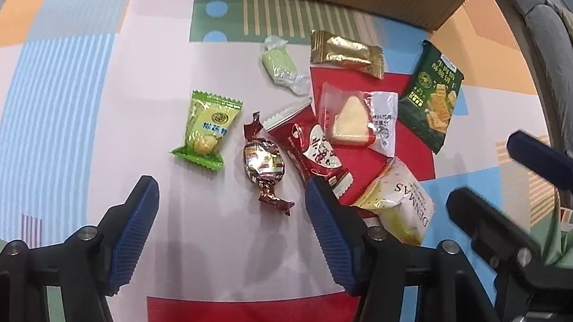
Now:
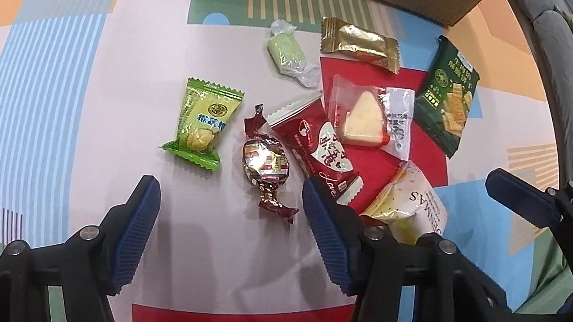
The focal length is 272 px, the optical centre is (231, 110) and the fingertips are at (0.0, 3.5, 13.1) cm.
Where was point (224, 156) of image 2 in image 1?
[227, 158]
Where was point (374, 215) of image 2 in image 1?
[363, 205]
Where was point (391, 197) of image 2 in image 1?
[378, 189]
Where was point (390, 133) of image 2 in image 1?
[376, 133]
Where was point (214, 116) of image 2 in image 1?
[217, 123]
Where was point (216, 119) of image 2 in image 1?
[219, 126]
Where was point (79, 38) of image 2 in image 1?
[90, 56]
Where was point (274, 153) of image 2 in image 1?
[271, 153]
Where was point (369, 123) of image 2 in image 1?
[357, 125]
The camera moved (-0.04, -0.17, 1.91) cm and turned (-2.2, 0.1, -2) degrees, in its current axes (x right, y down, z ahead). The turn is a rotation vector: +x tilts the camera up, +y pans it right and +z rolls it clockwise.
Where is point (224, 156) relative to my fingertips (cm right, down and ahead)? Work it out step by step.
Same point in image 1: (227, 158)
Lens distortion: small
Corrected for the turn = (227, 158) rotated by (2.2, -0.1, 2) degrees = (225, 147)
Disparity in y = 147 − 156 = -9 px, too small to triangulate
Depth ≈ 14.2 cm
Right of the camera = (x − centre x) × depth ÷ focal length = (224 − 231) × 14.2 ÷ 272 = -0.4 cm
Down from the camera = (y − centre y) × depth ÷ focal length = (156 − 110) × 14.2 ÷ 272 = 2.4 cm
From the fingertips = (right, down, depth) − fingertips = (-0.4, 2.4, 14.2) − (0.0, 3.5, 13.1) = (-0.4, -1.1, 1.1) cm
Would the fingertips close on that exact spot? maybe
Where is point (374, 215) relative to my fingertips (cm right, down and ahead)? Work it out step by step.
Same point in image 1: (363, 205)
Lens distortion: too large to triangulate
Depth ≈ 11.2 cm
Right of the camera ≈ 6.9 cm
Down from the camera ≈ 5.1 cm
From the fingertips = (right, down, depth) − fingertips = (6.9, 5.1, 11.2) − (0.0, 3.5, 13.1) = (6.9, 1.6, -1.9) cm
Would the fingertips close on that exact spot? no
